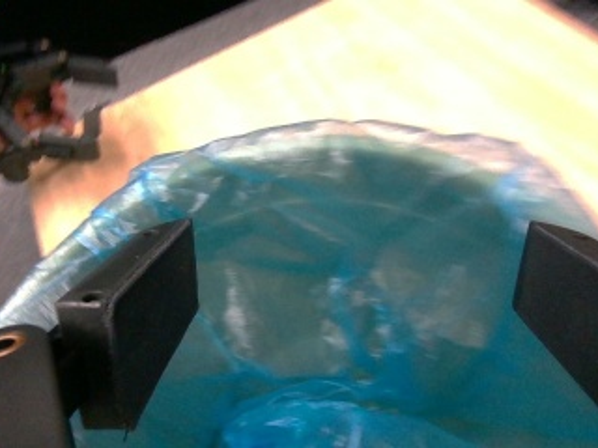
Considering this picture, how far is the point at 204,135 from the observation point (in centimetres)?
44.0

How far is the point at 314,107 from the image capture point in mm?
432

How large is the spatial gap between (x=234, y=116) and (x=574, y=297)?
0.41m

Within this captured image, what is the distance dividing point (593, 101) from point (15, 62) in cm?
52.6

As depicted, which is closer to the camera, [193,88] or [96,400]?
[96,400]

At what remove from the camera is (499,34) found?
1.441 ft

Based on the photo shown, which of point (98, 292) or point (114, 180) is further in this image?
point (114, 180)

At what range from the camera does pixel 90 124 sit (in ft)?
1.48

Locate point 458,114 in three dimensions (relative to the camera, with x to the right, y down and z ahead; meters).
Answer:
(0.158, -0.108, 0.395)

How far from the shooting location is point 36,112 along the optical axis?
1.235 feet

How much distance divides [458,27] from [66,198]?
18.49 inches

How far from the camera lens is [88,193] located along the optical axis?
426 mm

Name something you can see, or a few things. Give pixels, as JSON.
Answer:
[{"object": "blue bag liner", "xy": [341, 308]}]

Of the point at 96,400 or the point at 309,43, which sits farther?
the point at 309,43

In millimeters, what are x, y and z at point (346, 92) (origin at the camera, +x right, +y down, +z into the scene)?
(52, -142, 435)

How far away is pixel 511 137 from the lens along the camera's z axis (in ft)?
1.22

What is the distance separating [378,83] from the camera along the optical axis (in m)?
0.43
